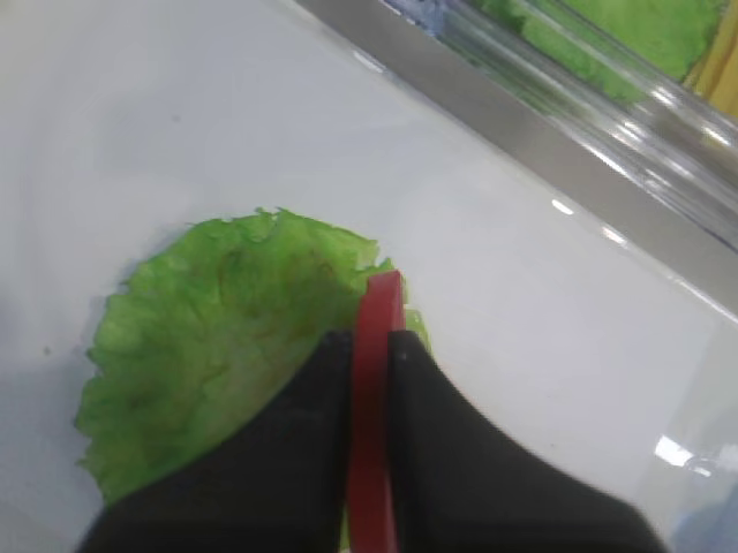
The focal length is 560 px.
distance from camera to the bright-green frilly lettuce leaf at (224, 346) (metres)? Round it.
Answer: approx. 0.19m
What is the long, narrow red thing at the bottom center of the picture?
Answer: It appears to be a finger of the gripper.
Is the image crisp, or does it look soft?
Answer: It looks rather soft and slightly blurry, especially toward the bottom.
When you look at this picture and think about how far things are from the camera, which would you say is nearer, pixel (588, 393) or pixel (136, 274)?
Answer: pixel (136, 274)
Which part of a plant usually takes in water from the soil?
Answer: The roots
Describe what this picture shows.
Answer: A close-up view past a red and dark gripper shows a green leaf on a pale surface, with a clear-edged container holding more food at the upper right.
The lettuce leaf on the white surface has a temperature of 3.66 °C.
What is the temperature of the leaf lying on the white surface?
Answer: Its temperature is 3.66 °C.
